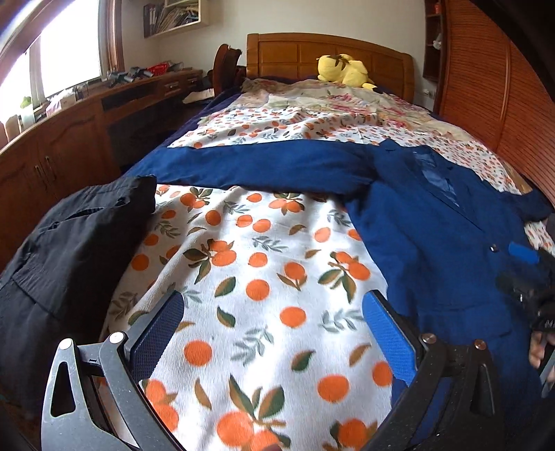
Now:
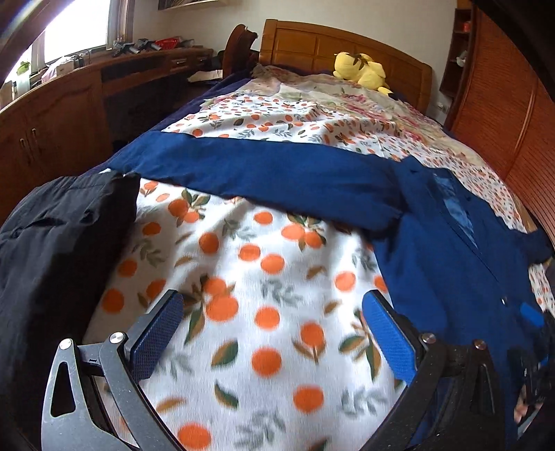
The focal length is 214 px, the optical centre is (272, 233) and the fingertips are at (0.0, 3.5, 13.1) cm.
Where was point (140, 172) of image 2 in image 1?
[155, 176]
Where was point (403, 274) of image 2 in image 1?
[374, 226]
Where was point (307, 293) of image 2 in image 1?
[290, 244]
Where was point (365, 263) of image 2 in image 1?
[338, 220]
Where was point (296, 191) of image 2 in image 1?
[279, 175]
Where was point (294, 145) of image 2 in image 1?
[278, 143]
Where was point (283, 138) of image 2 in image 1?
[270, 140]
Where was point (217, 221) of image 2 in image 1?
[218, 203]
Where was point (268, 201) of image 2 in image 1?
[258, 185]
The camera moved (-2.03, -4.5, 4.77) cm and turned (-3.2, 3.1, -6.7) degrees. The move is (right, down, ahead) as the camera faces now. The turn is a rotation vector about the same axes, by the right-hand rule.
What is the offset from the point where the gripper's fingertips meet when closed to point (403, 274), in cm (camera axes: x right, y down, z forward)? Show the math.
Same point in image 1: (374, 226)
Lens distortion: too large to triangulate
Depth: about 16.6 cm
Right of the camera: about 12.0 cm
Down from the camera: about 3.8 cm
Offset = (right, down, depth) - fingertips = (12.0, 3.8, 16.6) - (0.0, 3.5, 13.1) = (12.0, 0.3, 3.5) cm
Is that point where the fingertips would close? no
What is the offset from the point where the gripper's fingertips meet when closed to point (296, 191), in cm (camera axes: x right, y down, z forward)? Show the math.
Same point in image 1: (279, 175)
Lens distortion: small
With the camera's turn undone = (279, 175) rotated by (3.2, -3.1, 6.7) degrees = (275, 163)
Shift in y = 163 - 191 = -28 px
Pixels from centre = 163 - 233 = -70 px
Depth = (focal length * move down - pixels from centre * move ahead) / shift = (214 * (-4.5) - (-70) * 4.77) / (-28) = (-963 - (-333.9)) / (-28) = -629.1 / (-28) = 22.5 cm
Right of the camera = (x - centre x) * depth / focal length = (296 - 272) * 22.5 / 214 = 2.5 cm
Down from the camera = (y - centre y) * depth / focal length = (191 - 233) * 22.5 / 214 = -4.4 cm
Offset = (right, down, depth) - fingertips = (2.5, -4.4, 22.5) - (0.0, 3.5, 13.1) = (2.5, -7.9, 9.4) cm
Is that point where the fingertips would close? no
